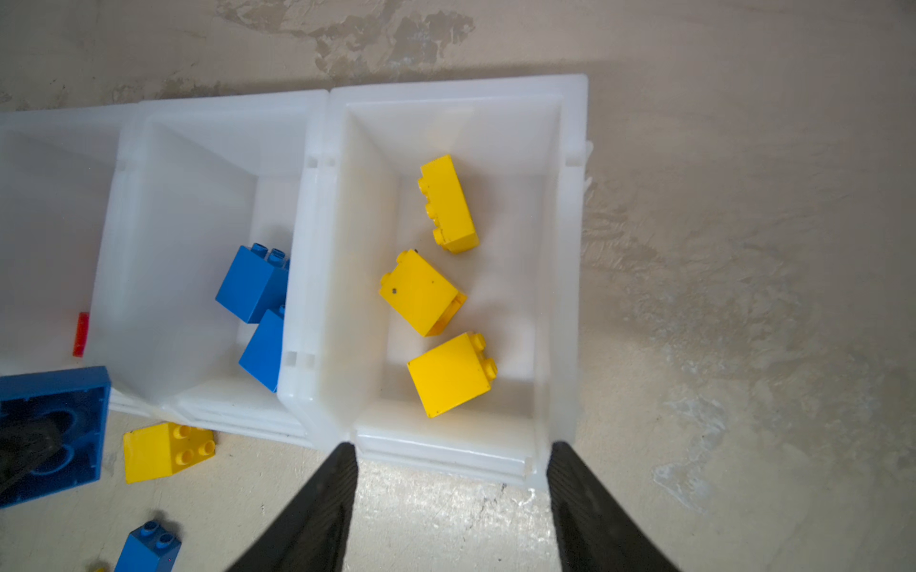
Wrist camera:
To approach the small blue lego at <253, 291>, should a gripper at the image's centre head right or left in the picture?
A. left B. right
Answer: A
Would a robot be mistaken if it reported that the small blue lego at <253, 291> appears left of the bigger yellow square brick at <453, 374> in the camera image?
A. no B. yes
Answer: A
